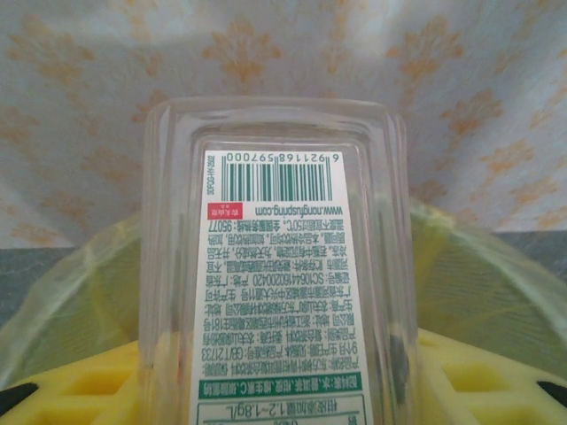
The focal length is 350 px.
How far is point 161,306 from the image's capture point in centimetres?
6.7

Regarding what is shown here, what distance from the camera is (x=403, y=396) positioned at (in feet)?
0.22

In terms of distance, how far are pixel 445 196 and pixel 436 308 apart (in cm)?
25.5

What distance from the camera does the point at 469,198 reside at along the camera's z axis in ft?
1.45

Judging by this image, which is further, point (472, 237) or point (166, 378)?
point (472, 237)

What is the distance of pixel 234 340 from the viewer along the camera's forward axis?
0.06m

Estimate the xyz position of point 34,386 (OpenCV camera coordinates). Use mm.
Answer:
(-47, 33, 66)

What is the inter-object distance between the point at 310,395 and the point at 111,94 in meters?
0.30

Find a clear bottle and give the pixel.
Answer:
(283,266)

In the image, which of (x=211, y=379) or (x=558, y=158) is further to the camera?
(x=558, y=158)

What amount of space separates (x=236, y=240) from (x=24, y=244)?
528mm

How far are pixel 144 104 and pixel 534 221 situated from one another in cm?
53.5

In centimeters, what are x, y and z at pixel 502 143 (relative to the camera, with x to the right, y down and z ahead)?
(23.5, -7.3, 36.3)

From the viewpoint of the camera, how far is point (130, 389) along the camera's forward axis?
68 millimetres

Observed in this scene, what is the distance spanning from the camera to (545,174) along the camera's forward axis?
0.41 m

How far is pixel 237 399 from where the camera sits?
61mm

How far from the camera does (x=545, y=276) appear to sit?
16.6 cm

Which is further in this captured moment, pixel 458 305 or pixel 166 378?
pixel 458 305
